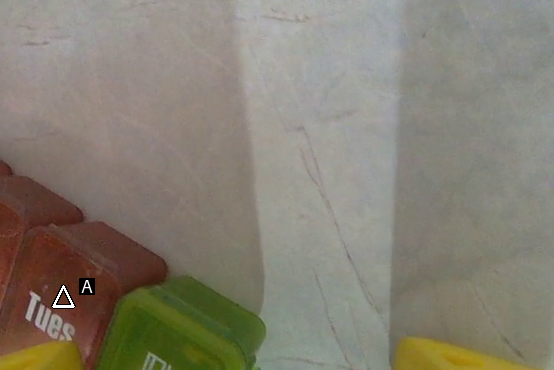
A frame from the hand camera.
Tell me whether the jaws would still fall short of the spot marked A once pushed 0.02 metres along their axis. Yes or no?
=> No
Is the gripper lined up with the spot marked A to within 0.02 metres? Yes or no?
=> No
